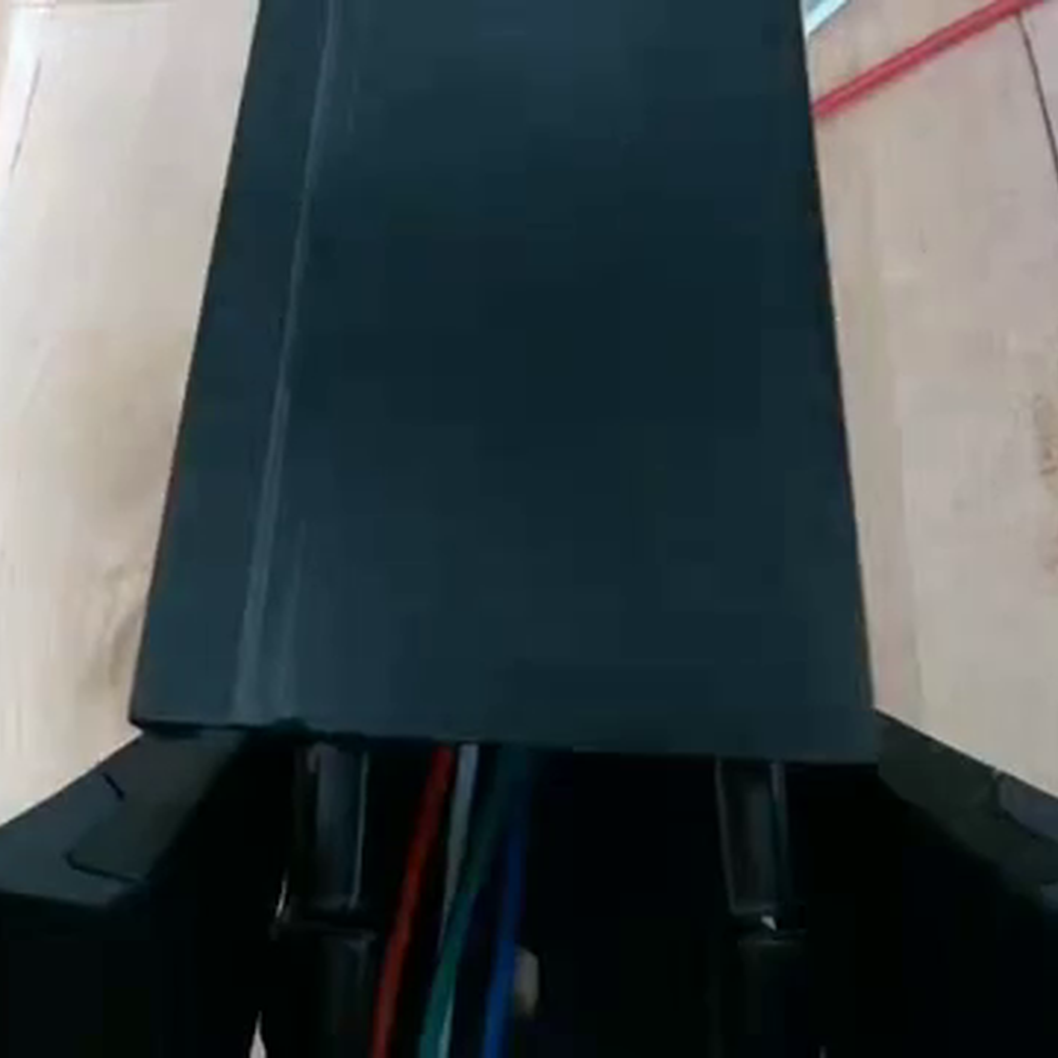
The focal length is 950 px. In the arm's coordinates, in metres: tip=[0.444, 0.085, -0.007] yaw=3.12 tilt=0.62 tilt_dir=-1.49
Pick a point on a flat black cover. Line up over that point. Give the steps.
Flat black cover: pixel (524, 383)
Going straight down, the gripper lands at: (527, 704)
Error right in the picture: about 0.000 m
Error up in the picture: about 0.023 m
Picture right, in the arm's axes = (cos(yaw), sin(yaw)) = (cos(3.12), sin(3.12)) = (-1.000, 0.022)
Picture up, in the arm's axes = (-sin(yaw), cos(yaw)) = (-0.022, -1.000)
Move = error right * picture right + error up * picture up = 0.000 * (-1.000, 0.022) + 0.023 * (-0.022, -1.000) = (-0.001, -0.023) m
New position = tip + move = (0.444, 0.085) + (-0.001, -0.023) = (0.443, 0.062) m
Length of the move = sqrt((-0.001)^2 + (-0.023)^2) = 0.023 m
Already lined up (within 0.02 m)? 0.023 >= 0.02, so no
